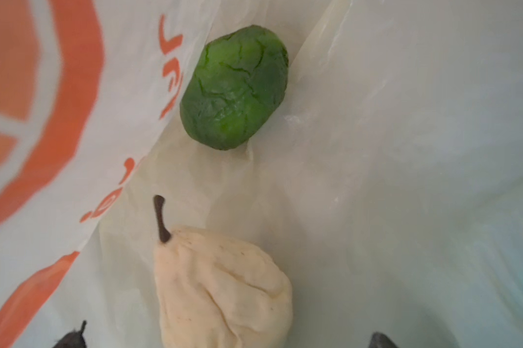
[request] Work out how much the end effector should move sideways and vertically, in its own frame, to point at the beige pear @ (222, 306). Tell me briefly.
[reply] Shift 0.8 cm to the left and 6.3 cm down.
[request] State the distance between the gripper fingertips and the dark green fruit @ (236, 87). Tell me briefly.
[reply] I'd put it at 13.7 cm.
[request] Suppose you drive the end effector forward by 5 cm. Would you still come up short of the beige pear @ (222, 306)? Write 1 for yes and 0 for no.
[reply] 1
